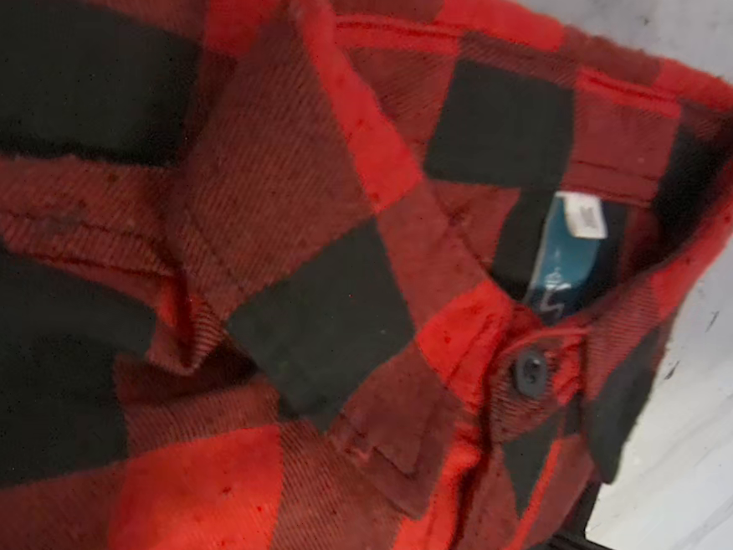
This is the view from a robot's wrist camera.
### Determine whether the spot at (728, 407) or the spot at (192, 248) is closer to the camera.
spot at (192, 248)

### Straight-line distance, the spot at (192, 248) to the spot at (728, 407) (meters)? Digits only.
0.433

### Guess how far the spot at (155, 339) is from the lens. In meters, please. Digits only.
0.090

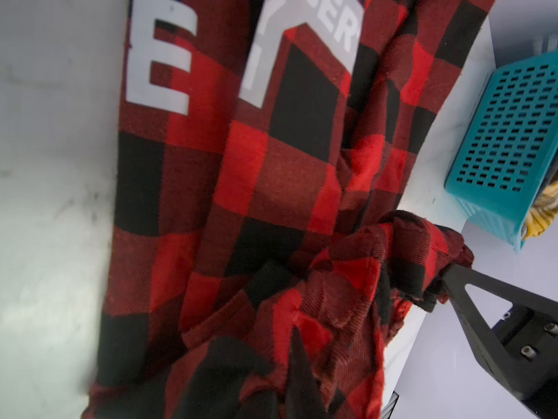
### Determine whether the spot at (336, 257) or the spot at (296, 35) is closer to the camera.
spot at (296, 35)

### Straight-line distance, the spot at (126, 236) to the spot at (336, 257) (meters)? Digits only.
0.104

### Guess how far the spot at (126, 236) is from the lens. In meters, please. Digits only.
0.110

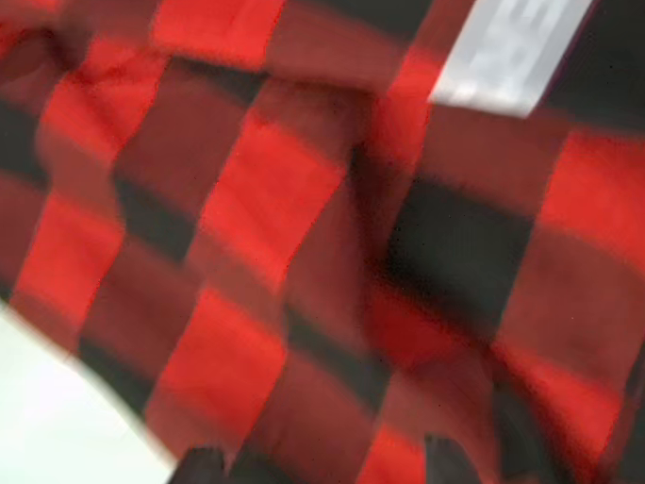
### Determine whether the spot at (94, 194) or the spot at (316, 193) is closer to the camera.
spot at (316, 193)

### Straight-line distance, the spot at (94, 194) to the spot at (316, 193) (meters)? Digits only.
0.096

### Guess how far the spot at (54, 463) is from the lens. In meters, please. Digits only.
0.312

